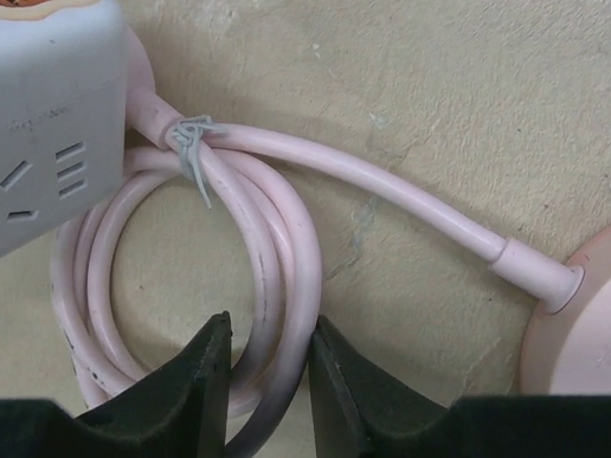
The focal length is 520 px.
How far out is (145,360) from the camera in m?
0.172

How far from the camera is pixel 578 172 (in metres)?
0.139

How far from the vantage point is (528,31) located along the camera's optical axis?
139mm

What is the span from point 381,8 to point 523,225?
0.236 feet

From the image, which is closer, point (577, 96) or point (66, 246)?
point (577, 96)

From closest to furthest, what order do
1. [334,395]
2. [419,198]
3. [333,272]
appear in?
[334,395] < [419,198] < [333,272]

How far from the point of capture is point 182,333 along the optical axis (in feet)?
0.553

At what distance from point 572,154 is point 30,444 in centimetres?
14.3

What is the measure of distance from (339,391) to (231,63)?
0.350 ft

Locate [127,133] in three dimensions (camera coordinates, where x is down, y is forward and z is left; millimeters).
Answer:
(-29, 155, 55)

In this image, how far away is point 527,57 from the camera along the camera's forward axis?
139 millimetres

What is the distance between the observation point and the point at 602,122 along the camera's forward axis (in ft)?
0.450

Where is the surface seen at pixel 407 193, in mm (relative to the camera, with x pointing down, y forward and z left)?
(-9, 135, -26)

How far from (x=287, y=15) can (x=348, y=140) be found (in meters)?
0.041

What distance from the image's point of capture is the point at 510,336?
0.482 ft

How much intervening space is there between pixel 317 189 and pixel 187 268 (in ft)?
0.164

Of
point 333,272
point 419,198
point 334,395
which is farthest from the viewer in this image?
point 333,272

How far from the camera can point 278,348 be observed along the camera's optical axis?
0.437ft

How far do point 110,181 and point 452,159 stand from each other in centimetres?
9.3

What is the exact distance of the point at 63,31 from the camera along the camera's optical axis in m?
0.099

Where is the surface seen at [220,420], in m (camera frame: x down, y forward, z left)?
(0.042, 0.110, 0.018)

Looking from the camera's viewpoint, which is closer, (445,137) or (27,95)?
(27,95)

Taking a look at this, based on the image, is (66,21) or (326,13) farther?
(326,13)
